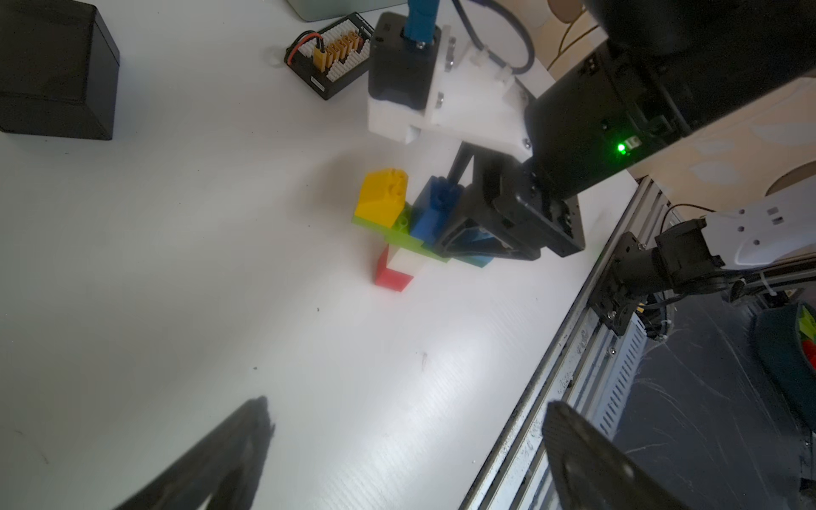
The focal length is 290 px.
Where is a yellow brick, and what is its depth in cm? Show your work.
Location: (381, 202)
Edge pixels: (376, 223), (390, 169)
Size in the image = sqrt((390 - 376)^2 + (223 - 169)^2) = 56 px
Physical size: about 4.5 cm
Depth = focal length * physical size / size in the image = 290 * 4.5 / 56 = 23.3 cm
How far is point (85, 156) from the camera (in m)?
0.25
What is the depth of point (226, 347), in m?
0.24
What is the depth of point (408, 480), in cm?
26.8
